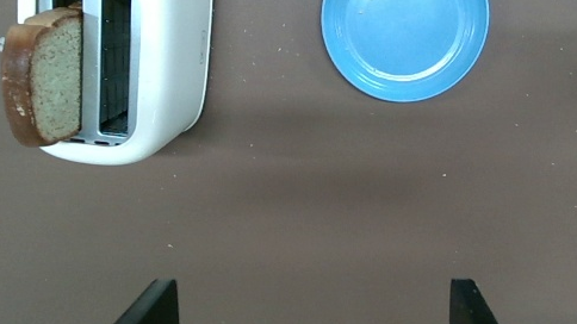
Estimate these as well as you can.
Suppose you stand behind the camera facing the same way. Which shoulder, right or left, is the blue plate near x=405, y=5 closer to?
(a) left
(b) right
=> (b)
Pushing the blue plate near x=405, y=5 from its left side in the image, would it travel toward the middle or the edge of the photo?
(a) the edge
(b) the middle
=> (a)
